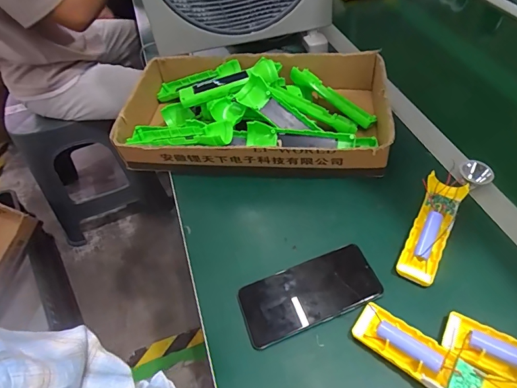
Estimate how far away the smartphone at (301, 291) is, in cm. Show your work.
Edge pixels: (244, 322), (370, 267)
Physical span across the line of sight ≈ 16.3 cm
Apparent span = sqrt((370 - 244)^2 + (322 - 267)^2) = 137 px
Focal length ≈ 380 px
Distance = focal length * physical span / apparent span = 380 * 16.3 / 137 = 45.2 cm
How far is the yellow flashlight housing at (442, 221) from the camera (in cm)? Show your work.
Edge pixels: (472, 160), (403, 277)
Physical span across the line of sight ≈ 17.7 cm
Apparent span = sqrt((472 - 403)^2 + (277 - 160)^2) = 136 px
Distance = focal length * physical span / apparent span = 380 * 17.7 / 136 = 49.5 cm
